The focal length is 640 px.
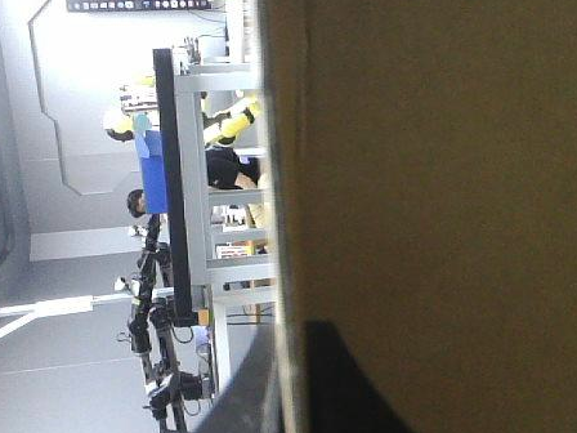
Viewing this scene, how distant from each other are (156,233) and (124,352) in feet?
7.226

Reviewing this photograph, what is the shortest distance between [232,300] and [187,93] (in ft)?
2.577

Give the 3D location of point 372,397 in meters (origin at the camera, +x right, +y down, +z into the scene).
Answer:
(0.012, 0.025, 0.089)

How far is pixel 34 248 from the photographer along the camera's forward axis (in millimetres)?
6065

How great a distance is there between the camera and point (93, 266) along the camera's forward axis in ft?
19.749

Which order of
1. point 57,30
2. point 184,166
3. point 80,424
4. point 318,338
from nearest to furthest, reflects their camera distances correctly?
point 318,338
point 184,166
point 80,424
point 57,30

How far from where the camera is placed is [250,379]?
0.094 m

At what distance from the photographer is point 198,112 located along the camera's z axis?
1994 millimetres

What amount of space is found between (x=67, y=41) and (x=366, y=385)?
610.3 cm

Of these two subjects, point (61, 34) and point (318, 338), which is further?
point (61, 34)

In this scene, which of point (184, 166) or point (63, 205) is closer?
point (184, 166)

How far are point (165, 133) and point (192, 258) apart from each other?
17.29 inches

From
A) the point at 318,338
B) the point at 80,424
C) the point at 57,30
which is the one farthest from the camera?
the point at 57,30

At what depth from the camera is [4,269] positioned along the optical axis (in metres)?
5.903

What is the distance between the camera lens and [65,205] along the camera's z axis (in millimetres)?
6087

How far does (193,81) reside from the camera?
1958 millimetres

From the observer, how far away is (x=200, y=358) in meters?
2.683

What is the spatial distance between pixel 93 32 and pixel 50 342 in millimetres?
2720

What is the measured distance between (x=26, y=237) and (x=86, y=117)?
127.0 cm

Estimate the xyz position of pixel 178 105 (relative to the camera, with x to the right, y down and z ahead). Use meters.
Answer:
(-0.340, -0.345, 1.962)

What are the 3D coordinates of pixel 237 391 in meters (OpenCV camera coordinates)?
(-0.007, 0.025, 0.091)

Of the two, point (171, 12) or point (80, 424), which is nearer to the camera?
point (80, 424)

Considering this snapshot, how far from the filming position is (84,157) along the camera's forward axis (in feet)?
19.664
